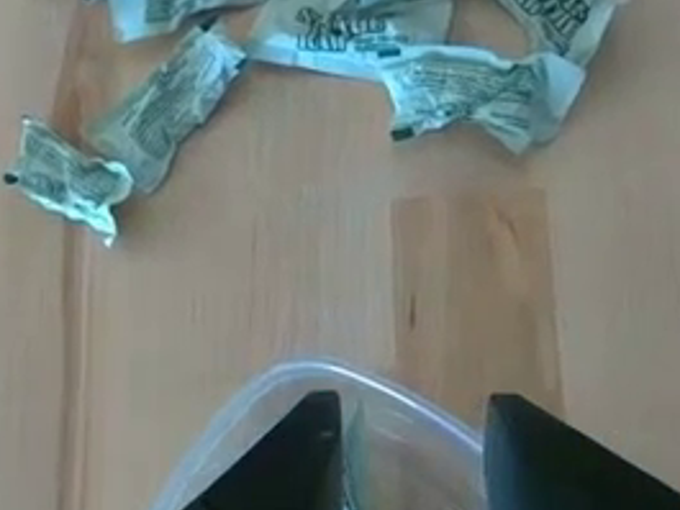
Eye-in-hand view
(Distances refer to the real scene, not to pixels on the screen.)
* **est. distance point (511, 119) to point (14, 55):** 16.8 cm
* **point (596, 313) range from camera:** 21.9 cm
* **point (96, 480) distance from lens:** 23.6 cm
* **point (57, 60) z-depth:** 27.7 cm
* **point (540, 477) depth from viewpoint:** 8.3 cm
